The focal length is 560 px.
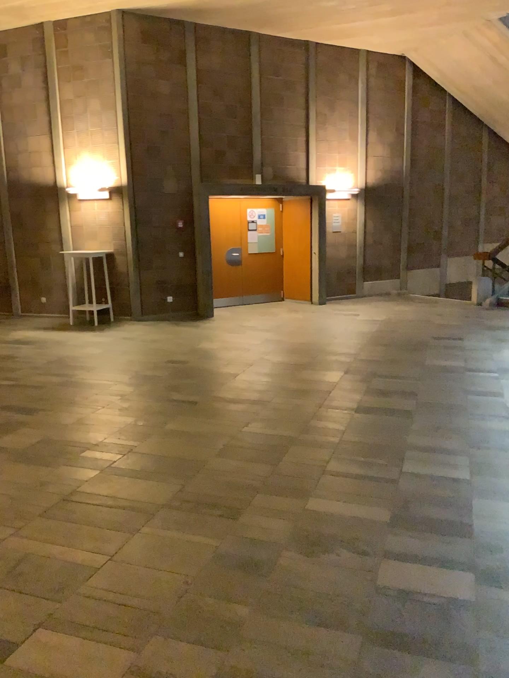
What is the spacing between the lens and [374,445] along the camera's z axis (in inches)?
154

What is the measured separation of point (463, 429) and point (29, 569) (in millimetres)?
3053

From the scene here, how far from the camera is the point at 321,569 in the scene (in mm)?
2523

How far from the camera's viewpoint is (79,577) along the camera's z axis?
2.49 m

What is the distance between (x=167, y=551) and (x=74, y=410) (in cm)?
235

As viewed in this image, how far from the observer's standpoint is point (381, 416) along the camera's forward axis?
4500 mm

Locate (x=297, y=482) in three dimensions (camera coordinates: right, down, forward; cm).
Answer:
(26, 91, 339)

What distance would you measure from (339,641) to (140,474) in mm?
1785

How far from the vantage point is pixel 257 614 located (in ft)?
7.34

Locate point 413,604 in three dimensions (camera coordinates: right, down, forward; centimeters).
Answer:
(65, 110, 228)

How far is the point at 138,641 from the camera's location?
2109mm

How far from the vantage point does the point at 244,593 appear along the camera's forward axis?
7.77 ft

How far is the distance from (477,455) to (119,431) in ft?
8.32

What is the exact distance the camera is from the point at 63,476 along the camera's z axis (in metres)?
3.51

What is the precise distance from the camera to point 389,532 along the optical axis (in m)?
2.82

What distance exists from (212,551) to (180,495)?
0.61 m

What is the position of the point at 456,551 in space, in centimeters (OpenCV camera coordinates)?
(95, 103, 264)
